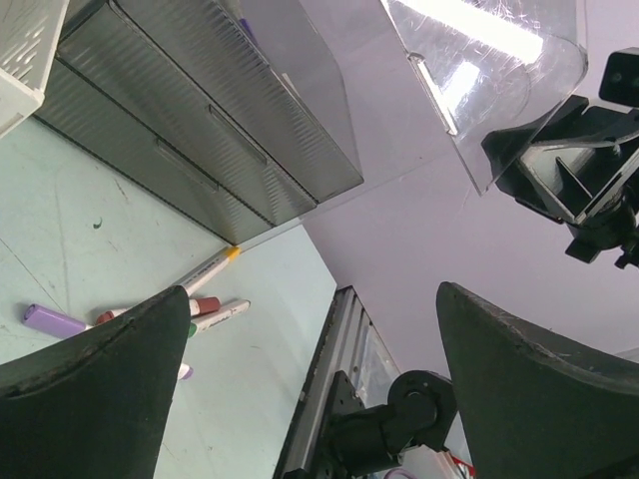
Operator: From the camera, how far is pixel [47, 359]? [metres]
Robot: Roughly 0.082 metres.
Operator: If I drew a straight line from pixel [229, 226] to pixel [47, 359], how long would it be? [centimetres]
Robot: That's roughly 34.2 centimetres.
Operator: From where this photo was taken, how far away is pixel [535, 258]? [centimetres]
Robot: Roughly 67.5 centimetres from the viewpoint.
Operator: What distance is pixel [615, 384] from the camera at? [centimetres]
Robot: Looks like 6.3 centimetres.
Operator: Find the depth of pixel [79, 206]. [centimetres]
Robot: 29.9 centimetres or so.
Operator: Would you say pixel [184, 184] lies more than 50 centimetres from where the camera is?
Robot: no
